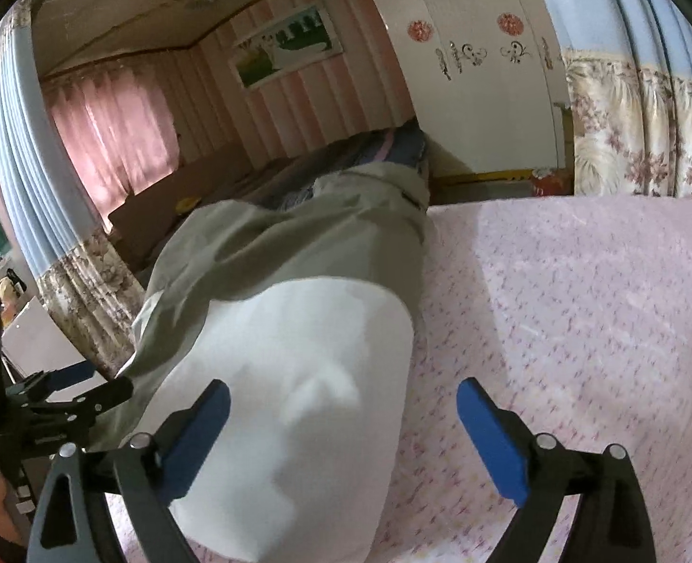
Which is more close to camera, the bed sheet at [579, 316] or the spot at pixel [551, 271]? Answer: the bed sheet at [579, 316]
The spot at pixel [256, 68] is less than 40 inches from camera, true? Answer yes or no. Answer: no
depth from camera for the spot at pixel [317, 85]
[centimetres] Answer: 262.2 centimetres
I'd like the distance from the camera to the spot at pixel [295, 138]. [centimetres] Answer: 309.3 centimetres
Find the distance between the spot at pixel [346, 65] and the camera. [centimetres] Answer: 240.7 centimetres
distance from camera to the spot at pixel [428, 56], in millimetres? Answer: 1750 millimetres
